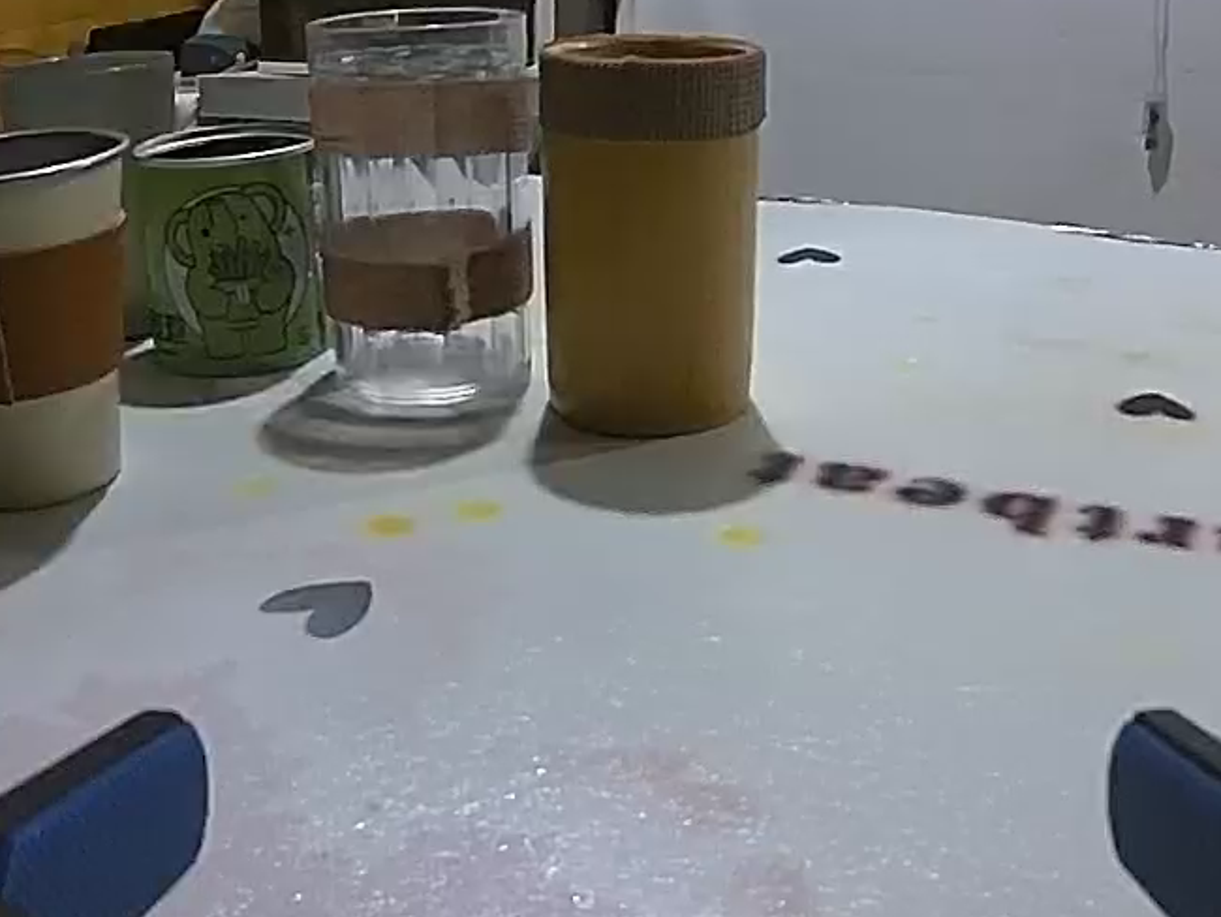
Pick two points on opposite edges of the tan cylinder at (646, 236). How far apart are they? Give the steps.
Real span ≈ 6.6 cm
Opposite edges: (545, 236), (756, 236)
Span in pixels = 756 − 545 = 211 px
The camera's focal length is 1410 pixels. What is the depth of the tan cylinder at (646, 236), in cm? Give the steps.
Depth = focal length × real span / span in pixels = 1410 × 6.6 / 211 = 44.1 cm
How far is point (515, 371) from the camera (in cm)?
49.0
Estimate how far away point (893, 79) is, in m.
1.31
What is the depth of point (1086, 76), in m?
1.23
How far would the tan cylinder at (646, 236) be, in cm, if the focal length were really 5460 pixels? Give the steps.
Depth = focal length × real span / span in pixels = 5460 × 6.6 / 211 = 170.8 cm
